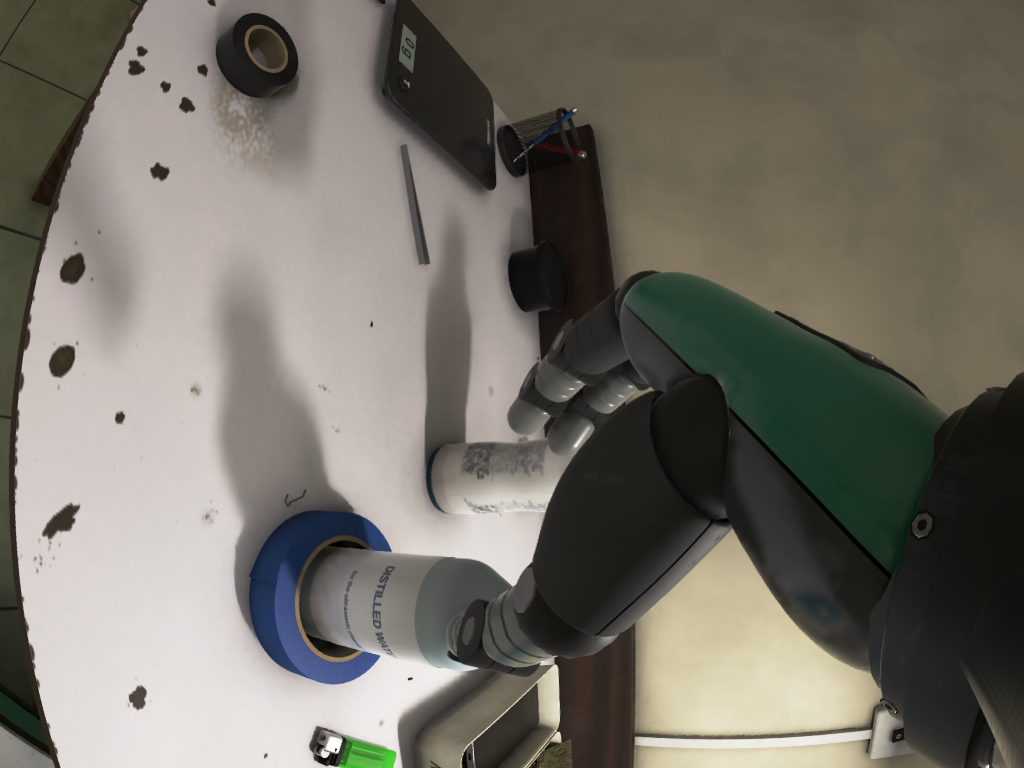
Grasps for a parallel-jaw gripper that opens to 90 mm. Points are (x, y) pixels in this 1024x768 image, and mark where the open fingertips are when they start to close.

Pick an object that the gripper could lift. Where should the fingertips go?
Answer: [[221, 16], [285, 100]]

